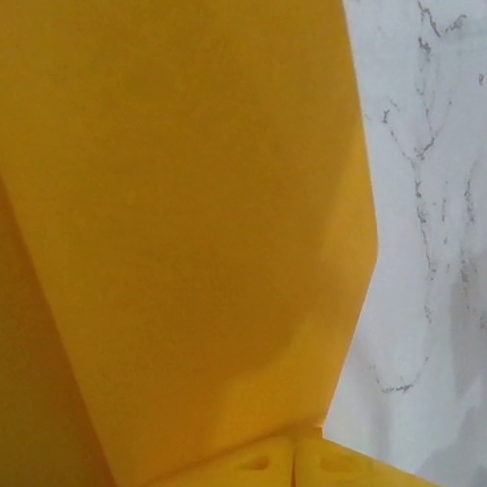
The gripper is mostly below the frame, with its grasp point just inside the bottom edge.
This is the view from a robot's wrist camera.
fingertips → the paper at (x=171, y=224) (m)	0.050
